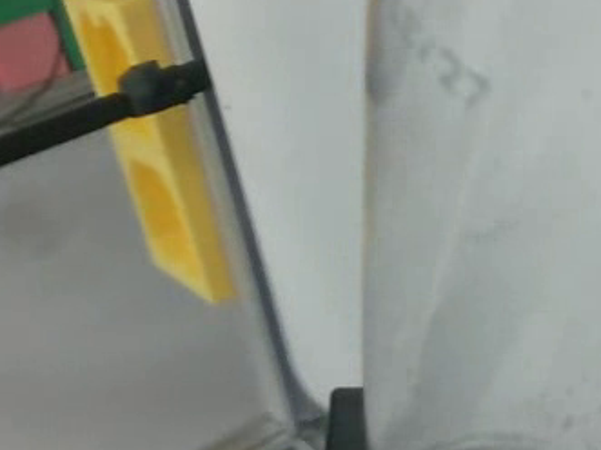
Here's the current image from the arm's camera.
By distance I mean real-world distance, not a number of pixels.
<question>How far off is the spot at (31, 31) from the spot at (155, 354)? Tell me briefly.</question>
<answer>Best guess: 1.03 meters.</answer>
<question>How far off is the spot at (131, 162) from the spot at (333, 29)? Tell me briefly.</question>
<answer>Best guess: 0.50 meters.</answer>
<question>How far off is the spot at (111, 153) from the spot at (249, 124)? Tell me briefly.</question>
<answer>Best guess: 1.11 meters.</answer>
